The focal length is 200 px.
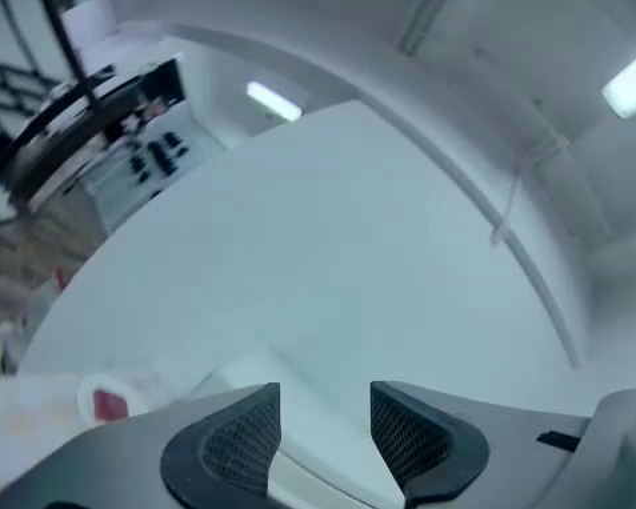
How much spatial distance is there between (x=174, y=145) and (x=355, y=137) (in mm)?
3687

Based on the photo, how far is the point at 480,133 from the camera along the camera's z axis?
3.806ft

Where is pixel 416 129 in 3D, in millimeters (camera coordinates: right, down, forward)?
(484, -643, 900)

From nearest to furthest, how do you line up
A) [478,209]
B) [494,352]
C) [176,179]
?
[494,352], [478,209], [176,179]

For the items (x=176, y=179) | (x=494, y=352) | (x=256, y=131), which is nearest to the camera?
(x=494, y=352)

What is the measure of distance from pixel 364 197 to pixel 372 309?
393 mm

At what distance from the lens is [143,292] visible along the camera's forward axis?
0.462m

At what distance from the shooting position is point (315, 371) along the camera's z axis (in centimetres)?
46.6

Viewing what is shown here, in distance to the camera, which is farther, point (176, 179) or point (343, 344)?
point (176, 179)

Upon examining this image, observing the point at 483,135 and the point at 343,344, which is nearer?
the point at 343,344

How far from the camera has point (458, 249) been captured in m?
0.714

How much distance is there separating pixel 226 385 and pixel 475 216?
111.2cm

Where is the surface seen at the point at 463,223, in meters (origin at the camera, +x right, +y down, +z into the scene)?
(0.633, -0.156, 0.780)

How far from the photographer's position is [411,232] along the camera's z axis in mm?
692

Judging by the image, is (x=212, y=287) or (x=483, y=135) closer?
(x=212, y=287)

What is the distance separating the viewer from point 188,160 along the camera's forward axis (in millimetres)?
2915

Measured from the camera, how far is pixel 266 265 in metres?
0.553

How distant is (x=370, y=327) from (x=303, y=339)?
0.632 feet

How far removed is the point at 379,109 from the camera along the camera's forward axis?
97.0 cm

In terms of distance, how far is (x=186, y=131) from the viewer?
3141 mm

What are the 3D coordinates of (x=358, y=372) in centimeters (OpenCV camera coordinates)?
(10.8, 31.7, 48.1)

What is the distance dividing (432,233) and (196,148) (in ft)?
12.495

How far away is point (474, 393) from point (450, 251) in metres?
0.546
